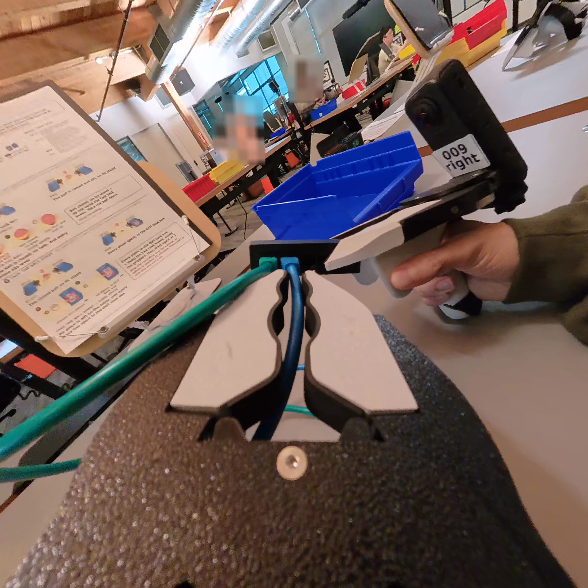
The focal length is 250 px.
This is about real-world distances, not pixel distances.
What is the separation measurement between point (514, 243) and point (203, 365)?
0.220 m

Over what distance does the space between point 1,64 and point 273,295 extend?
614.1cm

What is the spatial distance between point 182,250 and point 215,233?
7.6cm

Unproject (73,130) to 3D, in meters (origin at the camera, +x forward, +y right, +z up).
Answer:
(0.463, -0.413, 0.308)

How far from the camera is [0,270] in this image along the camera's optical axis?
0.383m

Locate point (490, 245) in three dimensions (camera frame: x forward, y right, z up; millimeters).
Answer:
(180, 143, 36)

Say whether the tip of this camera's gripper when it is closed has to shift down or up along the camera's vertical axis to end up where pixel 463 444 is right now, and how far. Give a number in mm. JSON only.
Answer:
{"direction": "down", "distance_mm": 44}

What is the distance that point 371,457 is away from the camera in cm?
5.0

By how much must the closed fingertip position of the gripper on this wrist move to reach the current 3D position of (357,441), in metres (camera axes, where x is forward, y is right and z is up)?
(-0.088, 0.014, -0.043)

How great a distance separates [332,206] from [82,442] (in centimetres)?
53.6

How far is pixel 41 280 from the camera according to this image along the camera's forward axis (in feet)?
1.300

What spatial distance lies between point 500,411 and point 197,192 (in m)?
1.982

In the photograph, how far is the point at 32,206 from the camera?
0.414m

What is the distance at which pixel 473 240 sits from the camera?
0.181 meters

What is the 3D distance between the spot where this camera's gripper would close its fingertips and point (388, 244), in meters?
0.073

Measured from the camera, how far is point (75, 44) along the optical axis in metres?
3.878

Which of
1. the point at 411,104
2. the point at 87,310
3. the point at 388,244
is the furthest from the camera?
the point at 87,310

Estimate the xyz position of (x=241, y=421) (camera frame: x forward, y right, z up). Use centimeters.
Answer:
(6.7, -1.4, -3.5)

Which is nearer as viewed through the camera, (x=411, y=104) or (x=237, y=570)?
(x=237, y=570)

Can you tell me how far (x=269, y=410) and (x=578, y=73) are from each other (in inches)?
33.57

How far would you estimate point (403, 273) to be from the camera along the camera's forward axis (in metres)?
0.176

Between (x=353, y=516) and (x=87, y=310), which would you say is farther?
(x=87, y=310)

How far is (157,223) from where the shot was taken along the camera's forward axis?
0.468 metres

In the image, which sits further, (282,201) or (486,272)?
(282,201)

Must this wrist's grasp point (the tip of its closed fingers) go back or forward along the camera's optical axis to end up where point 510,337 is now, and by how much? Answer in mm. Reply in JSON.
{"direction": "forward", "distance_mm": 63}

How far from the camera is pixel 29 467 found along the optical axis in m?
0.136

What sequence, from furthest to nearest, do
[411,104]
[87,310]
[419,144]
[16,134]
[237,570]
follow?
[419,144]
[16,134]
[87,310]
[411,104]
[237,570]
